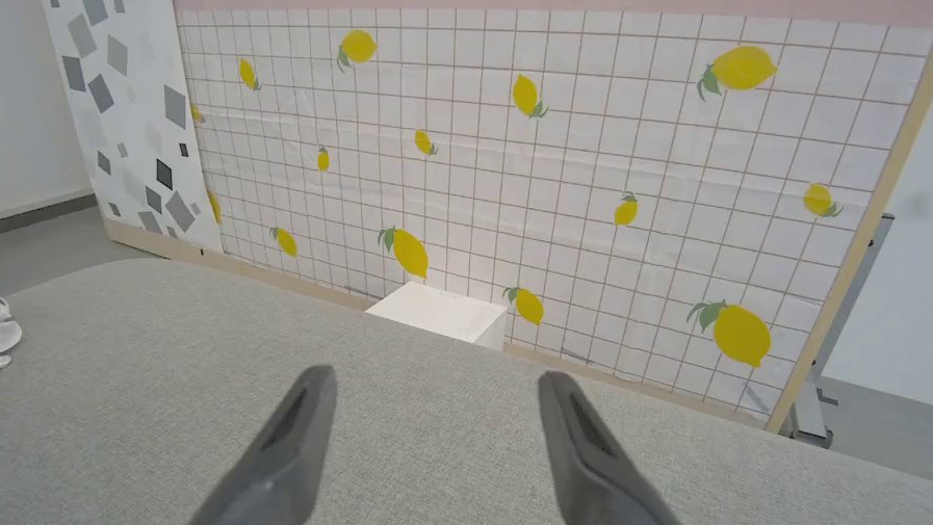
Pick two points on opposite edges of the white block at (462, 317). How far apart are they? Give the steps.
True span ≈ 23.8 cm
Opposite edges: (386, 297), (504, 328)
Span in the image = √((504 - 386)² + (328 - 297)²) = 122 px
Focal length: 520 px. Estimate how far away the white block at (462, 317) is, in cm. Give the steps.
Distance from the camera = focal length · true span / span in the image = 520 · 23.8 / 122 = 101.4 cm
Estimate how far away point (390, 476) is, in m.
0.30
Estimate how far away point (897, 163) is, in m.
0.59
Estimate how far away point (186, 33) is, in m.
1.07
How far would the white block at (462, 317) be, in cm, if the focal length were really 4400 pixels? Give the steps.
Distance from the camera = focal length · true span / span in the image = 4400 · 23.8 / 122 = 858.4 cm
